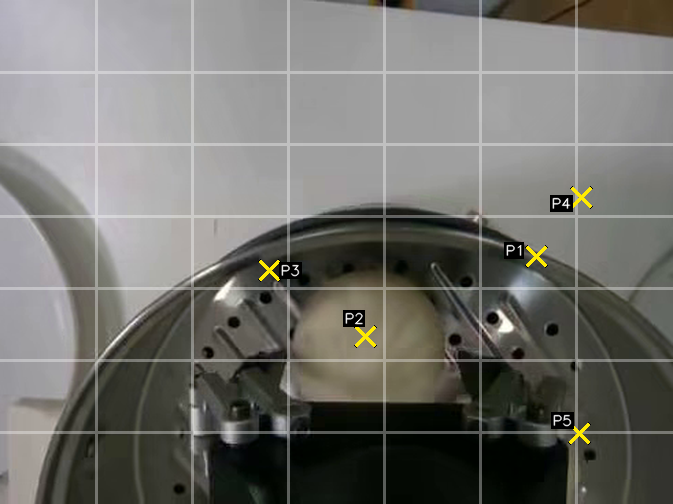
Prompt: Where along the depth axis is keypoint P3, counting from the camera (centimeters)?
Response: About 25.7 centimeters.

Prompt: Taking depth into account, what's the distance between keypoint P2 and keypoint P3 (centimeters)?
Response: About 6.9 centimeters.

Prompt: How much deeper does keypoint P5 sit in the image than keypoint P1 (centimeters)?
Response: About 8.8 centimeters.

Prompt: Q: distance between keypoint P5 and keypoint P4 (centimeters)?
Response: About 20.4 centimeters.

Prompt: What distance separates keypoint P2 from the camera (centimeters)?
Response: About 22.5 centimeters.

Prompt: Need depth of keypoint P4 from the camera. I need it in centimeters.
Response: About 36.9 centimeters.

